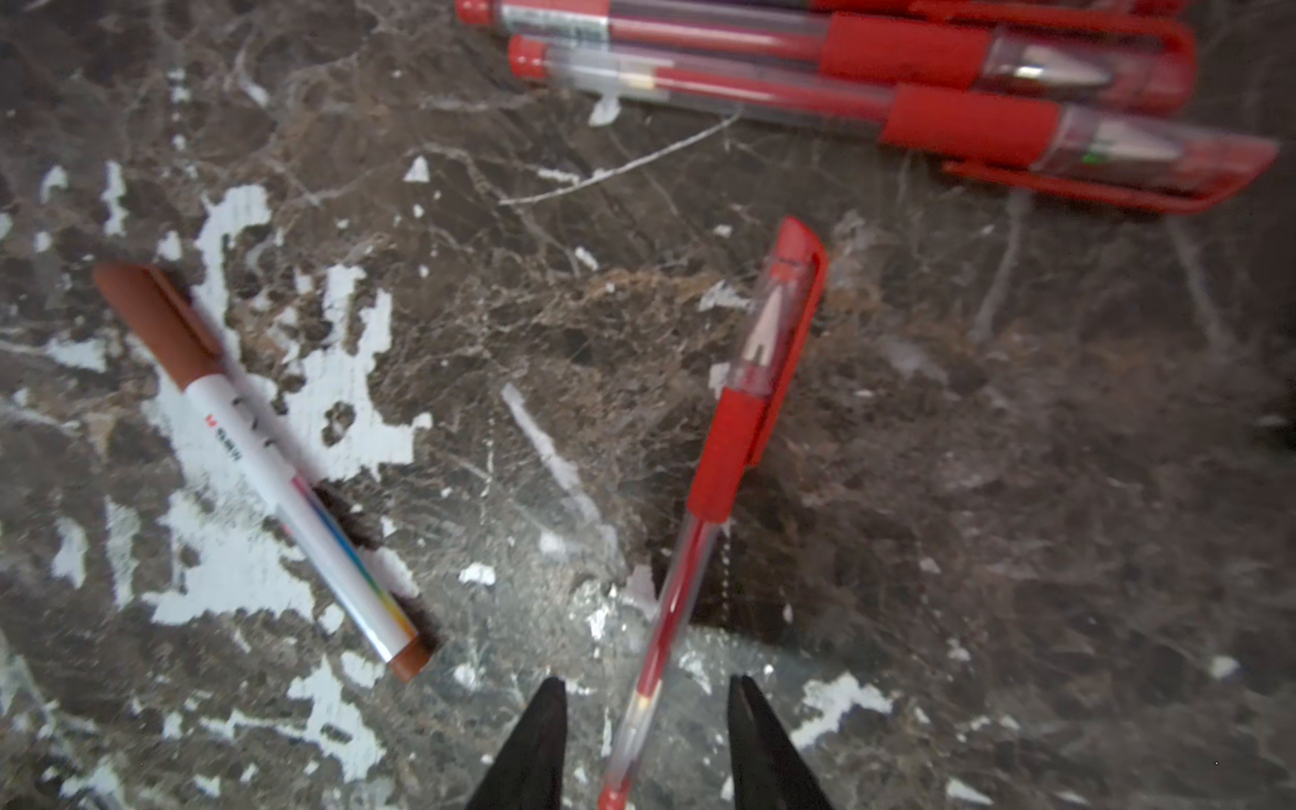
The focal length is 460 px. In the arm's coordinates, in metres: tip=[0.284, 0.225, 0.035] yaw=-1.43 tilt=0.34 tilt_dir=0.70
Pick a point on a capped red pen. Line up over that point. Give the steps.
Capped red pen: pixel (730, 434)
Going straight down, the gripper lands at: (656, 595)
Offset right in the picture: about 0.017 m
Offset up in the picture: about 0.042 m
Picture right, in the arm's axes = (cos(yaw), sin(yaw)) = (cos(-1.43), sin(-1.43)) = (0.140, -0.990)
Picture up, in the arm's axes = (-sin(yaw), cos(yaw)) = (0.990, 0.140)
Move = offset right * picture right + offset up * picture up = 0.017 * (0.140, -0.990) + 0.042 * (0.990, 0.140) = (0.044, -0.011) m
Target = tip + move = (0.284, 0.225) + (0.044, -0.011) = (0.328, 0.214) m
Distance to move = sqrt(0.044^2 + (-0.011)^2) = 0.045 m
Lined up to begin with (within 0.02 m)? 0.045 >= 0.02, so no
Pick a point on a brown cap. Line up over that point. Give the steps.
Brown cap: pixel (154, 316)
Going straight down, the gripper lands at: (656, 595)
Offset right in the picture: about -0.146 m
Offset up in the picture: about 0.067 m
Picture right, in the arm's axes = (cos(yaw), sin(yaw)) = (cos(-1.43), sin(-1.43)) = (0.140, -0.990)
Picture up, in the arm's axes = (-sin(yaw), cos(yaw)) = (0.990, 0.140)
Move = offset right * picture right + offset up * picture up = -0.146 * (0.140, -0.990) + 0.067 * (0.990, 0.140) = (0.046, 0.154) m
Target = tip + move = (0.284, 0.225) + (0.046, 0.154) = (0.330, 0.379) m
Distance to move = sqrt(0.046^2 + 0.154^2) = 0.161 m
Lined up to begin with (within 0.02 m)? 0.161 >= 0.02, so no
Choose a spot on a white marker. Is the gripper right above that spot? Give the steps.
White marker: pixel (281, 483)
Going straight down, the gripper lands at: (656, 595)
Offset right in the picture: about -0.108 m
Offset up in the picture: about 0.023 m
Picture right, in the arm's axes = (cos(yaw), sin(yaw)) = (cos(-1.43), sin(-1.43)) = (0.140, -0.990)
Picture up, in the arm's axes = (-sin(yaw), cos(yaw)) = (0.990, 0.140)
Move = offset right * picture right + offset up * picture up = -0.108 * (0.140, -0.990) + 0.023 * (0.990, 0.140) = (0.008, 0.110) m
Target = tip + move = (0.284, 0.225) + (0.008, 0.110) = (0.292, 0.335) m
Distance to move = sqrt(0.008^2 + 0.110^2) = 0.110 m
Lined up (within 0.02 m)? 0.110 >= 0.02, so no
